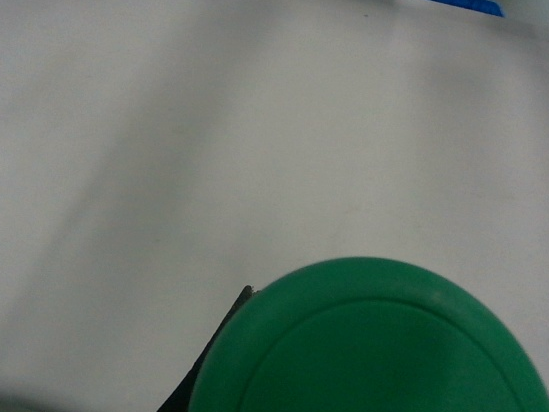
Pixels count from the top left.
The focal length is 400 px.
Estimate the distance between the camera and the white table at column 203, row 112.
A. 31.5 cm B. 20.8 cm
A. 31.5 cm
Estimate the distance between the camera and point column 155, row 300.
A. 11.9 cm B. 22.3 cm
B. 22.3 cm
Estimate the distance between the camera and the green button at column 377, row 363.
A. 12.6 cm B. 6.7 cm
B. 6.7 cm
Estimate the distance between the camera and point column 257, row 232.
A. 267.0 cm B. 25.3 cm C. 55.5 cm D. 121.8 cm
B. 25.3 cm
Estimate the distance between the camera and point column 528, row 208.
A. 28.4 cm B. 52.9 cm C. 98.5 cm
A. 28.4 cm
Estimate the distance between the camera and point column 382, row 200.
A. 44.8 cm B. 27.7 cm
B. 27.7 cm
